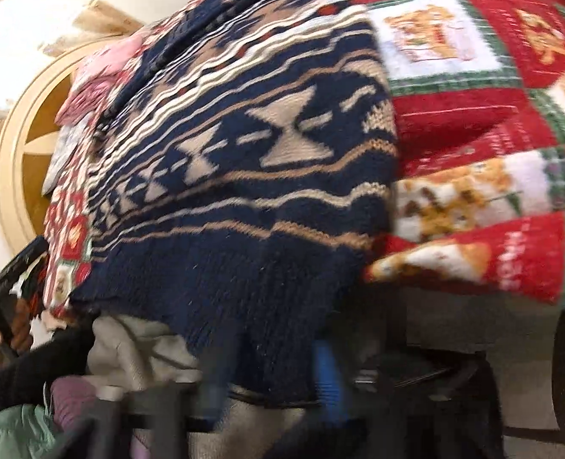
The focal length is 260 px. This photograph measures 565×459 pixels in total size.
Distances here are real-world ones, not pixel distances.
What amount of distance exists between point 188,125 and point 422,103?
17.1cm

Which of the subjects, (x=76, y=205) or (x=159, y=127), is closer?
(x=159, y=127)

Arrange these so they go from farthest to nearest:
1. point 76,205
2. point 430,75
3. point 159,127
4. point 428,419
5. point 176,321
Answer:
1. point 76,205
2. point 159,127
3. point 176,321
4. point 430,75
5. point 428,419

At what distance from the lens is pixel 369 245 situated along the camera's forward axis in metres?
0.096

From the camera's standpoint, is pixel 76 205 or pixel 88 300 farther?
pixel 76 205

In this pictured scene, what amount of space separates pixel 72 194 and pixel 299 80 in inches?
25.71

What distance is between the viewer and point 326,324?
0.098 meters

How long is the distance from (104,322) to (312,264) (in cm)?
24.5

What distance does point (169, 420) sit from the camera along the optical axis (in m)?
0.049

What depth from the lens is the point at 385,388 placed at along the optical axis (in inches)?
2.56

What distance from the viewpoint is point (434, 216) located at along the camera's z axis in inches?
3.27

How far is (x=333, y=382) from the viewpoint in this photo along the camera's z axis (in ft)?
0.230

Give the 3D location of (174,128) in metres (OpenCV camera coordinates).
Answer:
(-0.094, -0.091, 0.206)

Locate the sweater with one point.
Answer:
(254,170)

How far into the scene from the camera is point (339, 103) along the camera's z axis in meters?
0.121

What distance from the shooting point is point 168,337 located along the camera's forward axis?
0.550ft

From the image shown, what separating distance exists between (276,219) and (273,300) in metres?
0.039

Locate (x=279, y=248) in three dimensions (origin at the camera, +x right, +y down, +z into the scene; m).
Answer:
(-0.002, 0.009, 0.117)
